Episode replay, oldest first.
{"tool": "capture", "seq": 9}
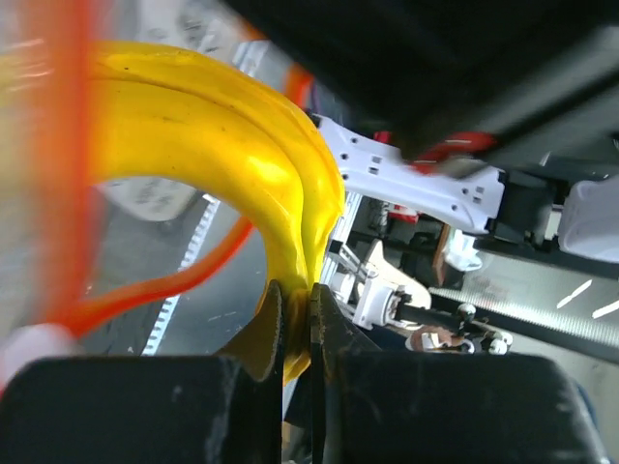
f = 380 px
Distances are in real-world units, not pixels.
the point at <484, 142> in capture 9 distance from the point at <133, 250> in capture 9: 38.0 centimetres.
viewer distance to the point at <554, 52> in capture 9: 6.7 centimetres.
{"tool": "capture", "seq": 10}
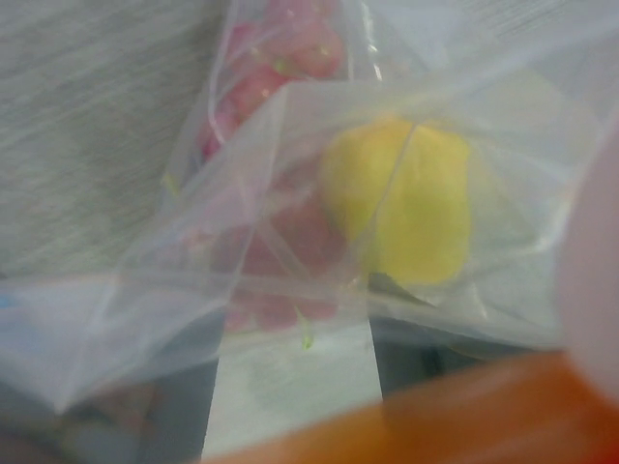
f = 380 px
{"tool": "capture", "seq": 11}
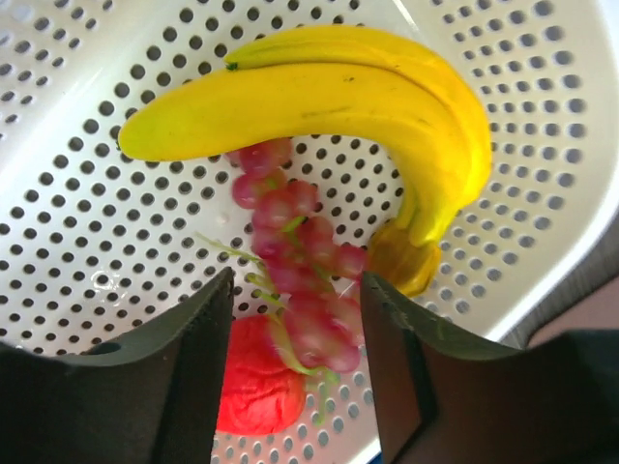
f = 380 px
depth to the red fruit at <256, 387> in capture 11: 18.5 centimetres.
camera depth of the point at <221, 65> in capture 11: 17.7 centimetres.
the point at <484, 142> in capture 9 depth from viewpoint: 8.7 centimetres.
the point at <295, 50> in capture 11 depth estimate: 13.8 centimetres.
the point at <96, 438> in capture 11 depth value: 5.1 centimetres.
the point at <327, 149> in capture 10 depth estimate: 16.7 centimetres.
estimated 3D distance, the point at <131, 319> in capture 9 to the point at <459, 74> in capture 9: 41.6 centimetres.
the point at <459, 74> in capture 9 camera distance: 8.2 centimetres.
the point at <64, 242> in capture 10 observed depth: 16.0 centimetres.
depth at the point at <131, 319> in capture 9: 40.7 centimetres.
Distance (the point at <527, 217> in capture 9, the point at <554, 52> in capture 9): 34.5 centimetres.
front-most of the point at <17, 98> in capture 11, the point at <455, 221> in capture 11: The point at <17, 98> in capture 11.
